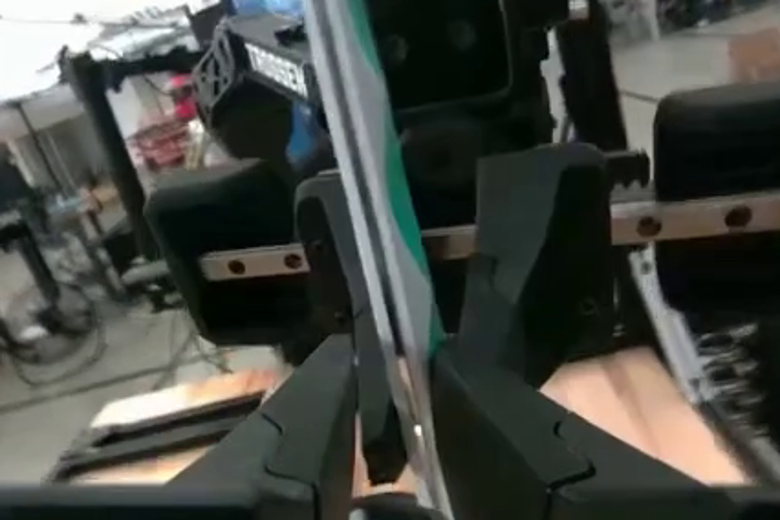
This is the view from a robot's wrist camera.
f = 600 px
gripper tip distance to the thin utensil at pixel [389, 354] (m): 0.003
